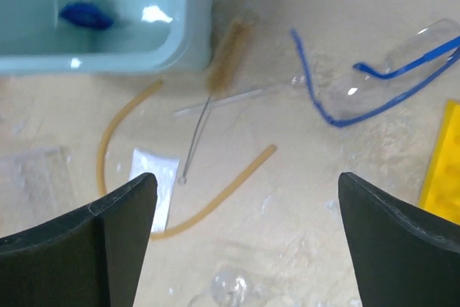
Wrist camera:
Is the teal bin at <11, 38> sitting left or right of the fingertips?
My answer: left.
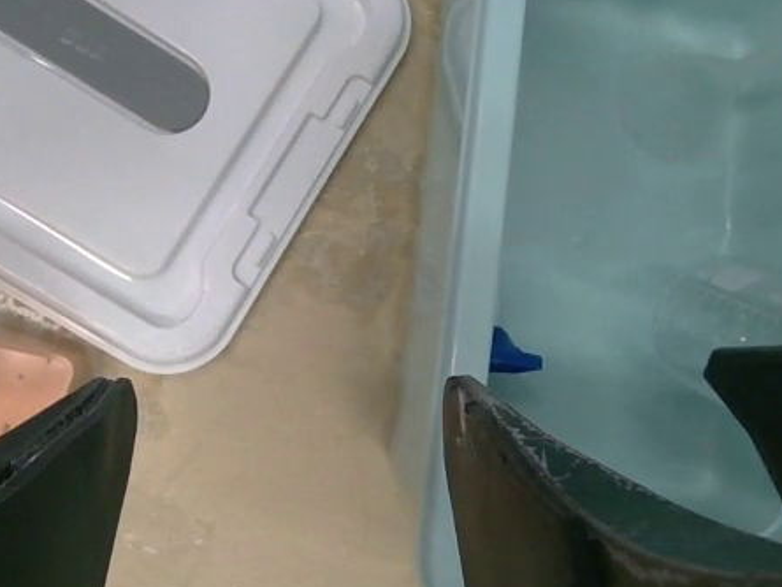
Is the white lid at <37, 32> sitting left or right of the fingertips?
My answer: left.
